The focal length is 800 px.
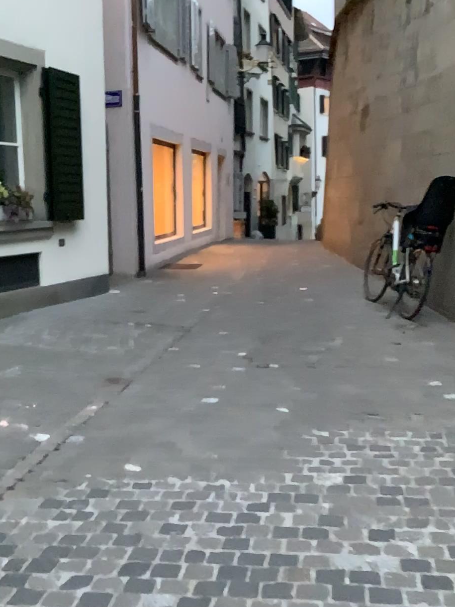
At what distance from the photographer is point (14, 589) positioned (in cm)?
260

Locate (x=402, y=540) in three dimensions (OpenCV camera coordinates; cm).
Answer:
(63, 86, 288)

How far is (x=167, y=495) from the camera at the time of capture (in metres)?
3.37

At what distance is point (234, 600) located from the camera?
2.51 metres

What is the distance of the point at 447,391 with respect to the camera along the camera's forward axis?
4.84 m

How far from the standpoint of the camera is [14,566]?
2750mm

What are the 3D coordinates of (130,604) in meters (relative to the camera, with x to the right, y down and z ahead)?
(-0.31, 0.96, 2.50)

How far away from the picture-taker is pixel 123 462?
3.78 metres

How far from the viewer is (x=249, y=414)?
451 cm

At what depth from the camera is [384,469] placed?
11.8ft

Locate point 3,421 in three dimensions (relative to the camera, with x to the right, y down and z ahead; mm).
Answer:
(-1243, 656, 4381)

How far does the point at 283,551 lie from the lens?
283cm
